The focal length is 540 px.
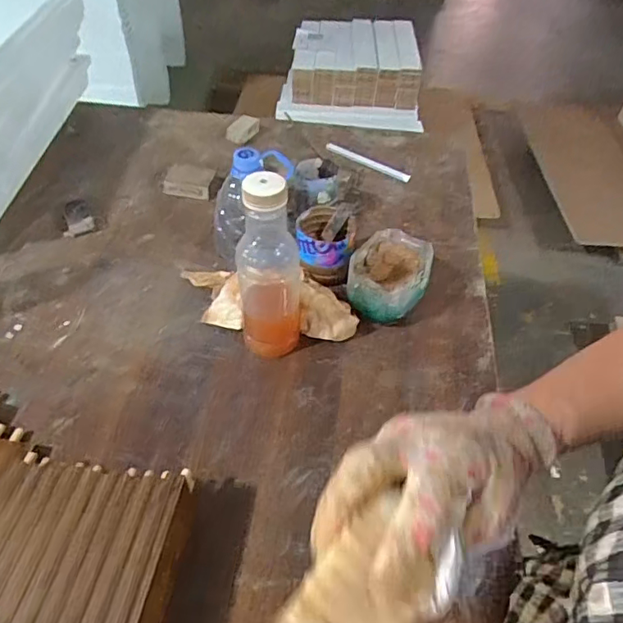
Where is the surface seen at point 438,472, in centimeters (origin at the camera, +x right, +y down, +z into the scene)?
(6.3, 8.0, 26.8)

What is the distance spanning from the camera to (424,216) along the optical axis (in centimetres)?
76.7

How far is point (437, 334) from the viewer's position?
622 mm

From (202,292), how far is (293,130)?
405 mm

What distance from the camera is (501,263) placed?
171.5cm

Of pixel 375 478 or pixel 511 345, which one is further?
pixel 511 345

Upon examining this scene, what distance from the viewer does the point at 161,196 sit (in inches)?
30.95

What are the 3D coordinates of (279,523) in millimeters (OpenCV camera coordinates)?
(-28, 185, 469)

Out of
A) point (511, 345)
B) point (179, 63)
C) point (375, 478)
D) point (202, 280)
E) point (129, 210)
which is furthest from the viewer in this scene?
point (179, 63)

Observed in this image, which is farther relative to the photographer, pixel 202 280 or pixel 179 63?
pixel 179 63

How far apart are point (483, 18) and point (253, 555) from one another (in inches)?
104.73

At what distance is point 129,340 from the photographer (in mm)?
607

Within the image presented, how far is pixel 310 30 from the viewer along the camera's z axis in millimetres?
1836

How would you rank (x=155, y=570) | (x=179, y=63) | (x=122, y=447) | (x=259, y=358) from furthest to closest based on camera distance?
(x=179, y=63) > (x=259, y=358) > (x=122, y=447) > (x=155, y=570)

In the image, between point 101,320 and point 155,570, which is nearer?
point 155,570

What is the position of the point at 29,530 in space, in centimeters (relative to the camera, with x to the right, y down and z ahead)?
(-20.6, 16.0, 39.3)

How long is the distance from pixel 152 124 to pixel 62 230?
28.6 centimetres

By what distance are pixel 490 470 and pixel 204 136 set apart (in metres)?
0.774

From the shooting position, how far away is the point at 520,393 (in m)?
0.352

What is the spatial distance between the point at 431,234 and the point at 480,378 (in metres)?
0.250

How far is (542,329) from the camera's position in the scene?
1636 mm

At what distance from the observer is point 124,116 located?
36.84 inches

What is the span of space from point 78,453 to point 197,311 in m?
0.205
